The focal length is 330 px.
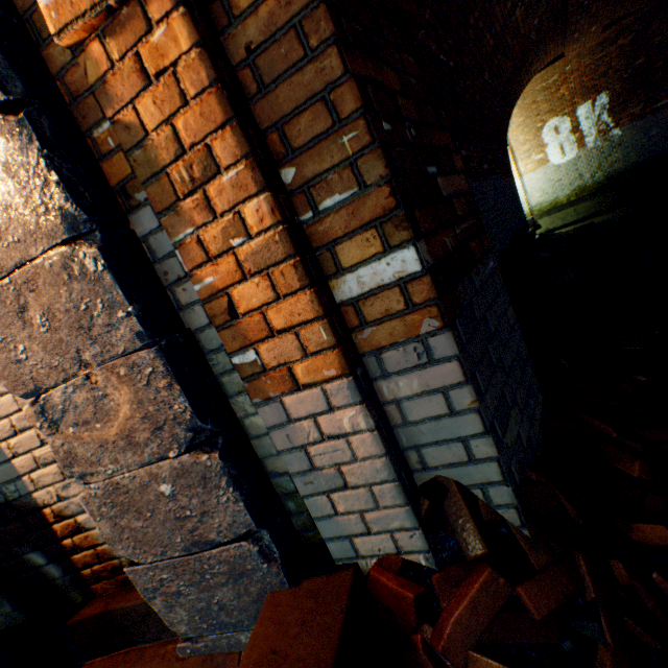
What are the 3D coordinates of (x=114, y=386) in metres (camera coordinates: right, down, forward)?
(-0.74, 0.18, 1.12)

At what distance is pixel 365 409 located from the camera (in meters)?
1.00

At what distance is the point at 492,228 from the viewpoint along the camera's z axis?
17.8 feet

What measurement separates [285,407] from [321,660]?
0.70 meters

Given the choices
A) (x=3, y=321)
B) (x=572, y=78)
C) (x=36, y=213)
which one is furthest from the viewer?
(x=572, y=78)

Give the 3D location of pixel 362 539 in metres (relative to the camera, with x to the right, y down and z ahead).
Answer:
(0.10, 0.71, 1.15)

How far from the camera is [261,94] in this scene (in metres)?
0.97

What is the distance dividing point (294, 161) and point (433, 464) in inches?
43.1

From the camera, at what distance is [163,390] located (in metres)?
1.08

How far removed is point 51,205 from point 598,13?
460 inches

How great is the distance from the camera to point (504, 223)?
6.52m

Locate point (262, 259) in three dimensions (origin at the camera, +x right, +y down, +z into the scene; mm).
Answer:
(-204, -213, 953)

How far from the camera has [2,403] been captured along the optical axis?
1482mm

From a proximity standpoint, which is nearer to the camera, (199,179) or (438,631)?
(199,179)

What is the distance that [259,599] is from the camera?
4.10 feet

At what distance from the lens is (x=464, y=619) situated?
1066 mm

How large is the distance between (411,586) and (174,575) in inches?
35.7

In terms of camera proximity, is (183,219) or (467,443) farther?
(467,443)

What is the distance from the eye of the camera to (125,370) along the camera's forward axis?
3.58ft

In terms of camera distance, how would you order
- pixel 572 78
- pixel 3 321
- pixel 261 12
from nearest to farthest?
1. pixel 261 12
2. pixel 3 321
3. pixel 572 78

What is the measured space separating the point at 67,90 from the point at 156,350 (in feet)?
2.93

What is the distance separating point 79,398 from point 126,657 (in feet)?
4.38

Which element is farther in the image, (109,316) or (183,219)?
(109,316)
